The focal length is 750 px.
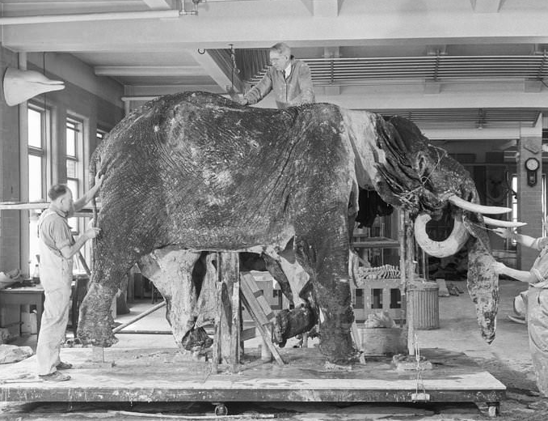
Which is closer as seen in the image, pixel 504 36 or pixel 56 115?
pixel 504 36

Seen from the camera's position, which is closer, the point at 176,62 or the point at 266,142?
the point at 266,142

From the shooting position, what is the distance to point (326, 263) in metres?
5.91

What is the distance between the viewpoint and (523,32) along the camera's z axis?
899 cm

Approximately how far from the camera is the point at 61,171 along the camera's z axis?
12.5m

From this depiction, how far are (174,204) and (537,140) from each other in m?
12.7

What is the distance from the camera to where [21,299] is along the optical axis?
9498mm

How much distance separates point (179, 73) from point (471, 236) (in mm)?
9035

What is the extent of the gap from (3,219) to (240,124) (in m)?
5.10

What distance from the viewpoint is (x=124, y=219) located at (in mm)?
6235

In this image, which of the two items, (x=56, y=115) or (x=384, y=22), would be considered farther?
(x=56, y=115)

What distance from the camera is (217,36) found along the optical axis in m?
9.42

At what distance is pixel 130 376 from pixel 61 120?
7437 millimetres

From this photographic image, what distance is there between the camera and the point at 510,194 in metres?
22.0

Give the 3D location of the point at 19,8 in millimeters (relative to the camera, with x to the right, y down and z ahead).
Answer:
(-3390, -2690, 10057)

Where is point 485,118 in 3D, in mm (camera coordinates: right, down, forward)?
(4430, -1922, 15636)

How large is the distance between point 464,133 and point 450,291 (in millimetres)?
3846

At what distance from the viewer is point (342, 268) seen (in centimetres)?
589

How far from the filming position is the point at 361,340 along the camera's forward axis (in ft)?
22.7

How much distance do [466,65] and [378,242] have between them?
3.46 metres

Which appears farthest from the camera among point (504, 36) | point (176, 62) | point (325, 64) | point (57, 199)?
point (176, 62)

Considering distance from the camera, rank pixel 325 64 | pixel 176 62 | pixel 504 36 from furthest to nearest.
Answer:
pixel 176 62, pixel 325 64, pixel 504 36

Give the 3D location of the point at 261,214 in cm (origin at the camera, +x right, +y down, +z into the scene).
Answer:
(-10, 3, 617)
